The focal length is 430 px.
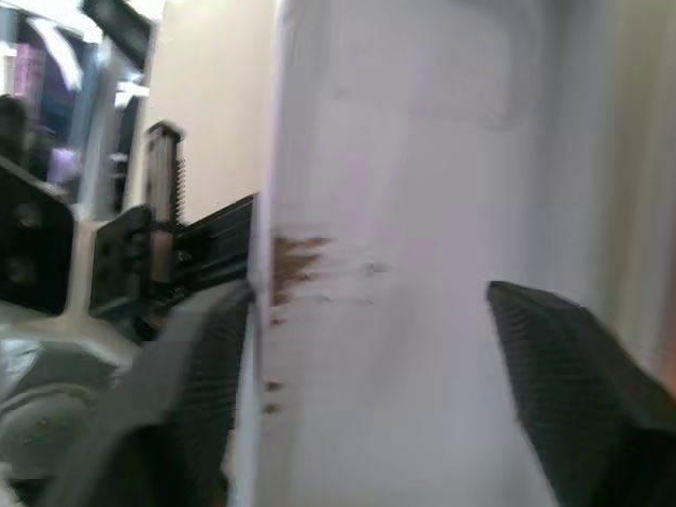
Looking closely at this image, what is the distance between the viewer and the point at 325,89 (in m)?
0.10

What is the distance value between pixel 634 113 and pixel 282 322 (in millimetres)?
119

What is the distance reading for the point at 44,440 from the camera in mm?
220

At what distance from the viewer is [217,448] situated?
69mm

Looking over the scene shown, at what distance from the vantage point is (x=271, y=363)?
10.0 cm

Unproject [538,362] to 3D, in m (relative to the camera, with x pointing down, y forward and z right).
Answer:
(0.020, 0.078, 0.037)

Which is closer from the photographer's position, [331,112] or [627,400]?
[627,400]

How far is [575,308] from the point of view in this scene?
0.257ft

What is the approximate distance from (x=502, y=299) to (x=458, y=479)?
0.135ft

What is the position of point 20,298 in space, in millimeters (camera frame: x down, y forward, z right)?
(14, 128, -98)

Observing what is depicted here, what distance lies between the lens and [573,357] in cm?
7.1

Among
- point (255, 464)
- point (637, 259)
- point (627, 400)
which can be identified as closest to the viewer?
point (627, 400)

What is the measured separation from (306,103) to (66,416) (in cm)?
21.9

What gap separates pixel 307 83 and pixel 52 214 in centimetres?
9.7

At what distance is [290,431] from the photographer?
0.09m

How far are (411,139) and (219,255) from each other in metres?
0.07

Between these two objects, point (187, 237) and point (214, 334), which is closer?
point (214, 334)

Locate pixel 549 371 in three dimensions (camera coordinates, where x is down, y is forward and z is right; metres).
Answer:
(0.021, 0.075, 0.038)

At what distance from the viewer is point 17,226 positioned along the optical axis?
127mm

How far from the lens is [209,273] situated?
0.14 m

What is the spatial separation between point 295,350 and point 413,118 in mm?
65

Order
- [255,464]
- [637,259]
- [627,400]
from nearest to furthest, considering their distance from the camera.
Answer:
[627,400], [255,464], [637,259]

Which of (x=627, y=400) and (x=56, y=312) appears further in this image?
(x=56, y=312)
